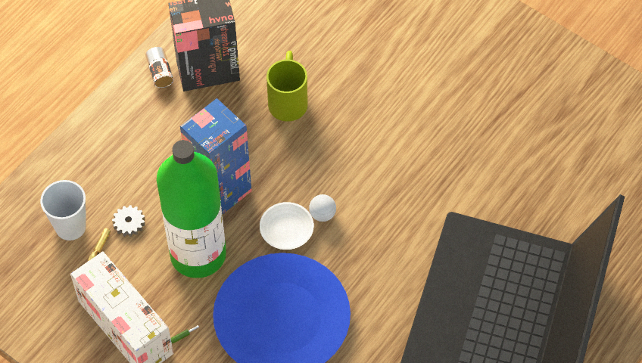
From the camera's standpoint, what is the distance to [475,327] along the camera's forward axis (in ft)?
8.046

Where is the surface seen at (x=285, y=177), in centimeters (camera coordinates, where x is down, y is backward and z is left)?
(-0.7, -260.2, 5.7)

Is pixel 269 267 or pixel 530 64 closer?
pixel 269 267

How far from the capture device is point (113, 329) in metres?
2.388

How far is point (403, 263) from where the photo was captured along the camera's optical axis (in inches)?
99.32

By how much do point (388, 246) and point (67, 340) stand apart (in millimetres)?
515

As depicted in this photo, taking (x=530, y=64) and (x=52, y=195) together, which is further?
(x=530, y=64)

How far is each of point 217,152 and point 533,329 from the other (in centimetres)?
54.6

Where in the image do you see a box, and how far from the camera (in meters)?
(222, 149), 2.413 meters

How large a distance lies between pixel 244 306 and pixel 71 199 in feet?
1.056

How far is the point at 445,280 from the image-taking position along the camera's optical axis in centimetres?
249.4

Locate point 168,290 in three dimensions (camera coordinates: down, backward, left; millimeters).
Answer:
(168, -2501, 235)

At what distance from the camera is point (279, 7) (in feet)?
9.096

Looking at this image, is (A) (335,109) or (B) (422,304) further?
(A) (335,109)

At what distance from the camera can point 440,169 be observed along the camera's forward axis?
8.560 feet

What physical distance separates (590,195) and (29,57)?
4.884 ft

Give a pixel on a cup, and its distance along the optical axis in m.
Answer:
(65, 209), 2.552 m

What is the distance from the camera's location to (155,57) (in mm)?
2682

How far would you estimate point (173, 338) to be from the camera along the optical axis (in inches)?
96.42
